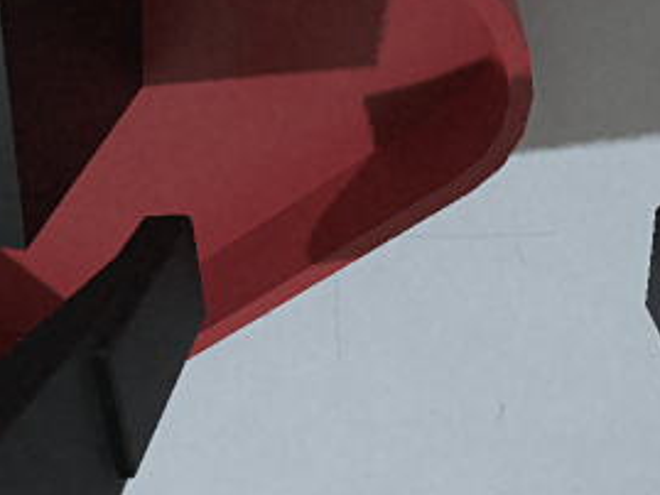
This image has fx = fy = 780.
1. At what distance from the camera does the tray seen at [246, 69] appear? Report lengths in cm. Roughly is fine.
15 centimeters
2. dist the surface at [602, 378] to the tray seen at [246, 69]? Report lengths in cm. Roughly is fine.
12 centimeters
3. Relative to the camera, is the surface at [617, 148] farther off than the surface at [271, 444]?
nope
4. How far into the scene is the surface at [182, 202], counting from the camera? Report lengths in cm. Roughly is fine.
17 centimeters
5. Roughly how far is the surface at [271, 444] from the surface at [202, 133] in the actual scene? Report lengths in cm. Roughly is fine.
10 centimeters
